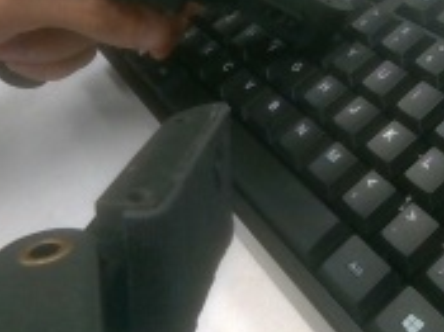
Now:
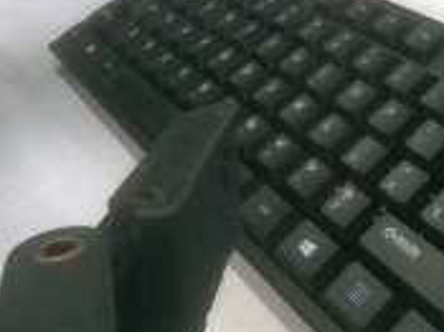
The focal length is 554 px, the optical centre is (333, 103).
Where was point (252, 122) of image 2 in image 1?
[334, 153]
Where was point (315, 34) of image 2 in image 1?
[403, 42]
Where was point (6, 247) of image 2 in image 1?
hidden
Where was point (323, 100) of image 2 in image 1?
[418, 127]
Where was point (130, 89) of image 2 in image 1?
[190, 103]
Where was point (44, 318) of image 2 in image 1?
on the gripper
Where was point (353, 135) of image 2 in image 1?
out of view
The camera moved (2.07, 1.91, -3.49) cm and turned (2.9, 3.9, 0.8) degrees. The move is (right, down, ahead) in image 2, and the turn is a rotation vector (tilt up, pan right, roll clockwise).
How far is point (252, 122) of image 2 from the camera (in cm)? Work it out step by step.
In image 1: (334, 153)
Lens distortion: small
With the camera's turn undone = (334, 153) rotated by (-2.9, -3.9, -0.8) degrees = (297, 182)
Parallax in y = 182 - 122 = 60 px
Pixels from centre = 182 - 103 = 79 px
Depth = (focal length * move down - pixels from centre * move ahead) / parallax = (554 * 1.91 - 79 * (-3.49)) / 60 = (1058.14 - (-275.71)) / 60 = 1333.85 / 60 = 22.2 cm
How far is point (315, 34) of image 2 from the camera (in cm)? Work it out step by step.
In image 1: (403, 42)
Lens distortion: small
With the camera's turn undone = (403, 42) rotated by (-2.9, -3.9, -0.8) degrees = (364, 70)
Parallax in x = 364 - 315 = 49 px
Pixels from centre = 364 - 333 = 31 px
Depth = (focal length * move right - pixels from centre * move ahead) / parallax = (554 * 2.07 - 31 * (-3.49)) / 49 = (1146.78 - (-108.19)) / 49 = 1254.97 / 49 = 25.6 cm
